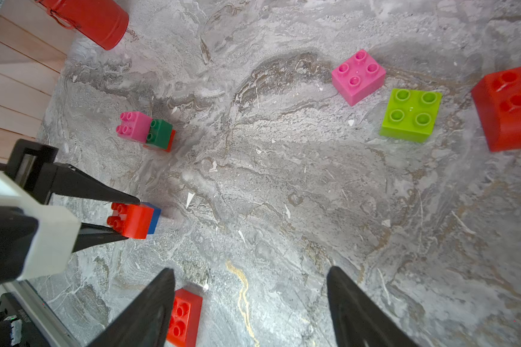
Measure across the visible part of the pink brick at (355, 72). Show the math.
Physical size: about 3.7 cm
Edges: (346, 60), (371, 93)
Apparent size = sqrt((371 - 346)^2 + (93 - 60)^2) = 41 px
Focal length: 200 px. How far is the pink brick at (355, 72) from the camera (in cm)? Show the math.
Depth = focal length * physical size / apparent size = 200 * 3.7 / 41 = 18.0 cm
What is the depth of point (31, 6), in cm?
48.8
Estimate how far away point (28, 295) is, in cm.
35.5
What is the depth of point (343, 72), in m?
0.18
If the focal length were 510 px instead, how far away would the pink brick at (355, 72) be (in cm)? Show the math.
Depth = focal length * physical size / apparent size = 510 * 3.7 / 41 = 46.0 cm
